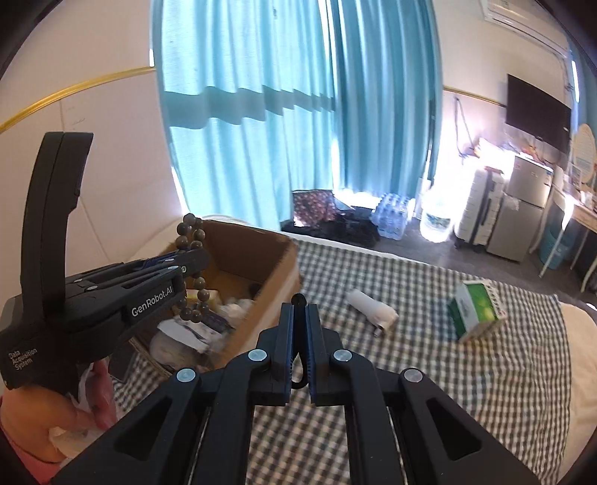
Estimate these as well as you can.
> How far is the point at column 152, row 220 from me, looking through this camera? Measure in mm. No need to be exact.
621 mm
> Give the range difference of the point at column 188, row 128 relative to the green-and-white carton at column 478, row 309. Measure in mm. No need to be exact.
444 mm
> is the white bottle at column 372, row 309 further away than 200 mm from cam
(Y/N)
Y
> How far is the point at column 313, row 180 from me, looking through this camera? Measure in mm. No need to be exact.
1789 mm
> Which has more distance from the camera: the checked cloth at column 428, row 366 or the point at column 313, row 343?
the checked cloth at column 428, row 366
